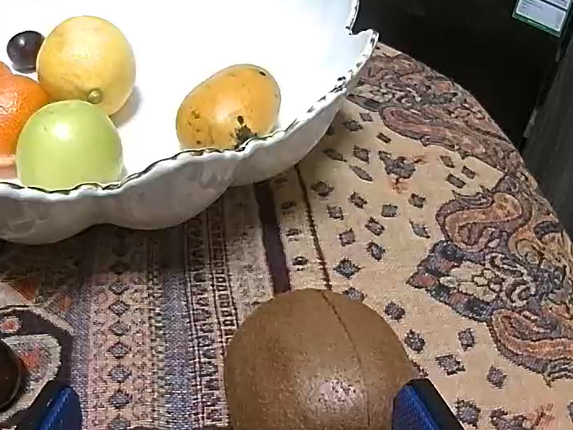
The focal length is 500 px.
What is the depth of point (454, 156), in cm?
26.9
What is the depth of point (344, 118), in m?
0.285
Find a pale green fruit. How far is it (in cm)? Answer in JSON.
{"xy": [68, 144], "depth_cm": 19.3}
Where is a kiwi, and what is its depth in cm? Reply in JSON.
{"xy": [317, 367], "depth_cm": 12.8}
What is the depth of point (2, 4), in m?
0.296
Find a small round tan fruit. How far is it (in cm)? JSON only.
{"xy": [87, 59], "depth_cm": 22.8}
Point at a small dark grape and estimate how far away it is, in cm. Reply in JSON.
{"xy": [23, 45], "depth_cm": 29.0}
